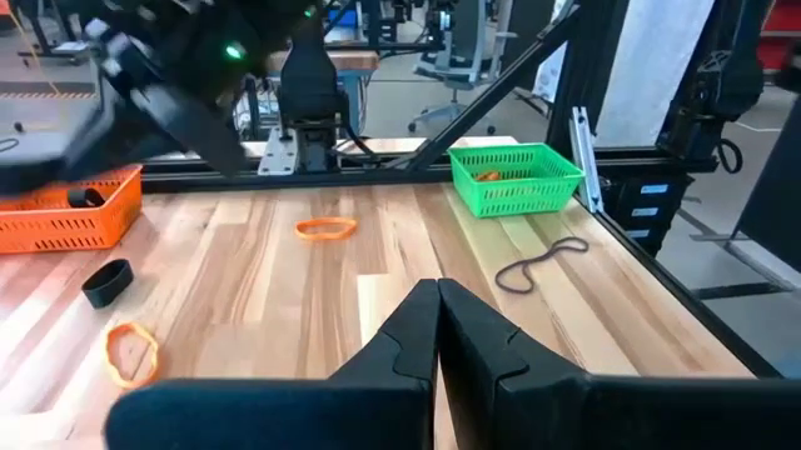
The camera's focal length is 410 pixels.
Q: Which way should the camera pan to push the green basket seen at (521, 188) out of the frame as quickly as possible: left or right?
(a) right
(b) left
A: b
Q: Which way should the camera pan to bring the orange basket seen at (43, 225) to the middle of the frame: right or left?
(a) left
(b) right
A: a
